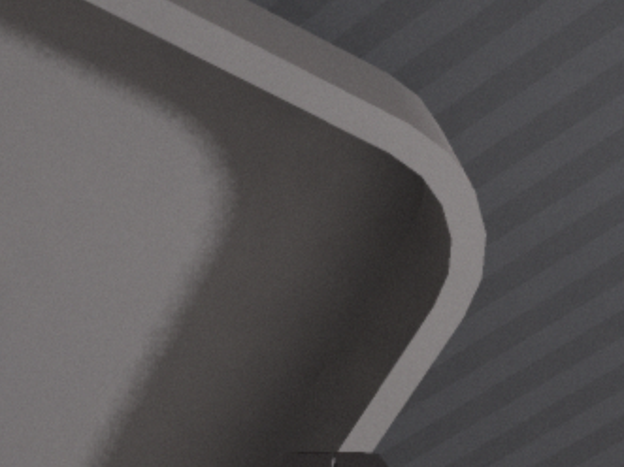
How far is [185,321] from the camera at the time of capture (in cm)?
21.9

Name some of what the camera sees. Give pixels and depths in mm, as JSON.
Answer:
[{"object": "tray", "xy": [8, 161], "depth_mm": 199}]

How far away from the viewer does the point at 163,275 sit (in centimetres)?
21.3

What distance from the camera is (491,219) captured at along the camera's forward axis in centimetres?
21.2

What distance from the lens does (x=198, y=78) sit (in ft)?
0.63

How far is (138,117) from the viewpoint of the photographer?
19.6cm
